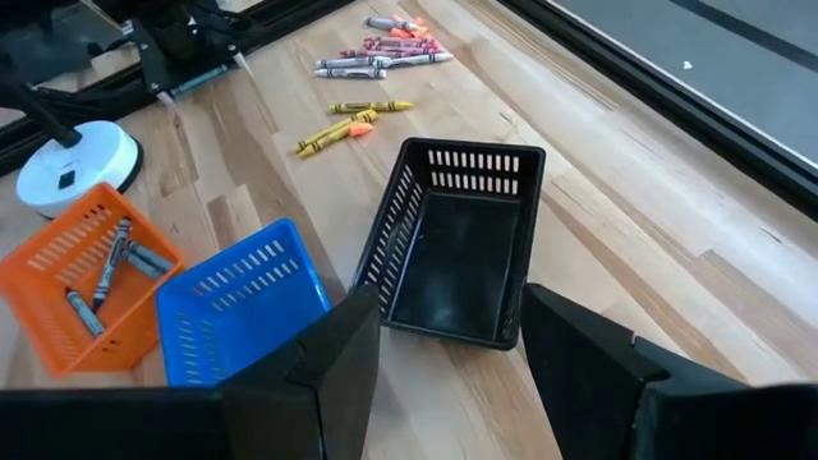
1. Express the yellow crayon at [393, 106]'s location in a fingertip-centered frame whose axes match the camera (x right, y up, z backward). Units: inches.
(-1.4, 5.8, -12.9)
